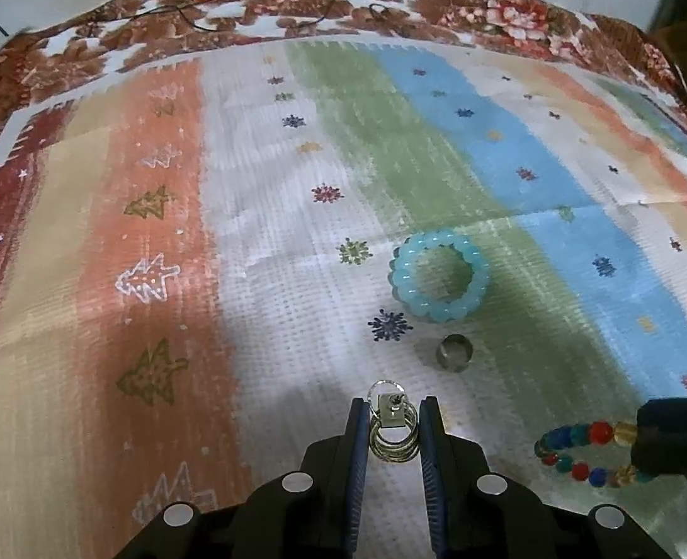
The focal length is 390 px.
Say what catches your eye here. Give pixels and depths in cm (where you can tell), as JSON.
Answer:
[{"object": "pale blue bead bracelet", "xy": [439, 287]}, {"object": "metal band ring", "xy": [454, 355]}, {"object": "striped cloth", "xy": [147, 304], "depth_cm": 20.9}, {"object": "multicoloured bead bracelet", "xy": [580, 453]}]

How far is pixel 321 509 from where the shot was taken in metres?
0.07

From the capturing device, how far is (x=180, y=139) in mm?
319

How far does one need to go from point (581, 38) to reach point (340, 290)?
1038 millimetres

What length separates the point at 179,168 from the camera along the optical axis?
0.29 meters

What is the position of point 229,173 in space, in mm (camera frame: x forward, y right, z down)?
(289, -91, -84)

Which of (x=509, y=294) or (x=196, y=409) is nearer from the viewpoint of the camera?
(x=196, y=409)

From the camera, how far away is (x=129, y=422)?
16.3 cm

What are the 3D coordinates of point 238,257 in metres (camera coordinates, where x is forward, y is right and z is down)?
(0.236, -0.065, -0.014)

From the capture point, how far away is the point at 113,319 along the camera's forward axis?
20.0cm

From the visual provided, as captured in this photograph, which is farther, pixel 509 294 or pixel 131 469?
pixel 509 294

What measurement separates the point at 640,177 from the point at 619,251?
19.2 cm

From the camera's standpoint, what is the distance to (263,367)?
0.19 metres

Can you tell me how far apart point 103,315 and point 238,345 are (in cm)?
9.2

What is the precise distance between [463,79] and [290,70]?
0.23 meters

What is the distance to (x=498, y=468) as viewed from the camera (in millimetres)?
161

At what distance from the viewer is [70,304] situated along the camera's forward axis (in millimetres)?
205
